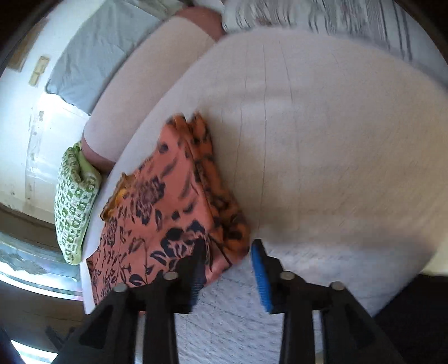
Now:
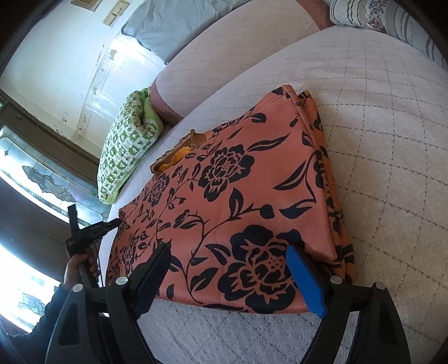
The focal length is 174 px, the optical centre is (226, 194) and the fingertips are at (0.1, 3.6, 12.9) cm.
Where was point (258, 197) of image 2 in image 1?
[169, 208]
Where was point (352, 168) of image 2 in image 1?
[235, 161]
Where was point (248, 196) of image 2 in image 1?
[164, 211]
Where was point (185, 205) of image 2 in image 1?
[132, 235]
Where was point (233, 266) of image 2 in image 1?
[171, 263]
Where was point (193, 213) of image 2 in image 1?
[138, 238]
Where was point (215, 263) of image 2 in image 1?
[160, 266]
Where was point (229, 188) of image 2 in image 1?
[153, 210]
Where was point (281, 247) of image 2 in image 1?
[191, 237]
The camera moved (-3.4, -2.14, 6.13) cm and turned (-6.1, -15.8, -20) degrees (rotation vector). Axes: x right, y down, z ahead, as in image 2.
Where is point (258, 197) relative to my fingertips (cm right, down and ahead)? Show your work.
In image 1: (169, 208)
Lens distortion: too large to triangulate
Depth ≈ 13.7 cm
Right of the camera = (x - centre x) · depth / focal length = (258 - 226) · 13.7 / 174 = 2.5 cm
Down from the camera = (y - centre y) · depth / focal length = (197 - 194) · 13.7 / 174 = 0.2 cm
From the fingertips = (right, down, depth) - fingertips = (2.5, 0.2, 13.7) - (0.1, 3.6, 12.9) = (2.4, -3.4, 0.8) cm
Would the fingertips close on that exact spot? no
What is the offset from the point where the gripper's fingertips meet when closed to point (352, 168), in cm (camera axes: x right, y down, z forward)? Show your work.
In image 1: (235, 161)
Lens distortion: too large to triangulate
Depth ≈ 12.8 cm
Right of the camera ≈ 11.6 cm
Down from the camera ≈ -2.4 cm
From the fingertips = (right, down, depth) - fingertips = (11.6, -2.4, 12.8) - (0.1, 3.6, 12.9) = (11.5, -6.0, -0.1) cm
Would the fingertips close on that exact spot? no
